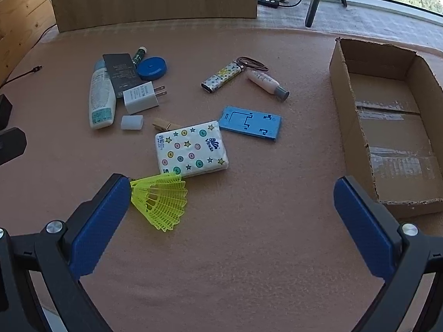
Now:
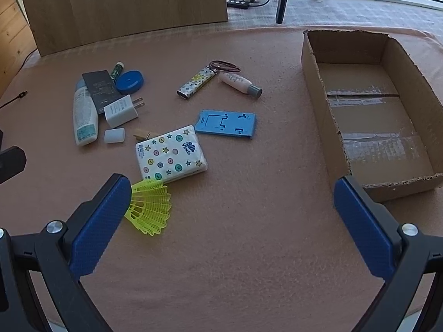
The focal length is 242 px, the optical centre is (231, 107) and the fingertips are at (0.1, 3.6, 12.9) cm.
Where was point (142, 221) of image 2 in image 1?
[155, 215]
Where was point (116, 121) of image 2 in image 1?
[134, 107]
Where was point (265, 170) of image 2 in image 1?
[286, 174]
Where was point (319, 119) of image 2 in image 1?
[344, 129]
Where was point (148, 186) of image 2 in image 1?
[164, 179]
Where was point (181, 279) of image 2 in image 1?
[190, 278]
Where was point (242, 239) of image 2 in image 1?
[257, 243]
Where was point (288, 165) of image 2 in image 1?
[309, 172]
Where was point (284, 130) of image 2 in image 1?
[308, 136]
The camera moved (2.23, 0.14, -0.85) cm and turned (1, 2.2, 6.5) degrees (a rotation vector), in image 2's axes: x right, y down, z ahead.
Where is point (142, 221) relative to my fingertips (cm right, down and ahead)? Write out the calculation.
Same point in image 1: (155, 215)
Lens distortion: too large to triangulate
Depth by eye ≈ 23.4 cm
Right of the camera ≈ -9.8 cm
Down from the camera ≈ 12.7 cm
From the fingertips = (right, down, depth) - fingertips = (-9.8, 12.7, 23.4) - (0.1, 3.6, 12.9) = (-9.9, 9.1, 10.5) cm
Would closing now pinch that exact spot? no
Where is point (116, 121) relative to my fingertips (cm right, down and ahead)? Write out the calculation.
Same point in image 1: (134, 107)
Lens distortion: too large to triangulate
Depth by eye ≈ 32.9 cm
Right of the camera ≈ -17.1 cm
Down from the camera ≈ 2.1 cm
From the fingertips = (right, down, depth) - fingertips = (-17.1, 2.1, 32.9) - (0.1, 3.6, 12.9) = (-17.2, -1.5, 20.0) cm
Would closing now pinch that exact spot? no
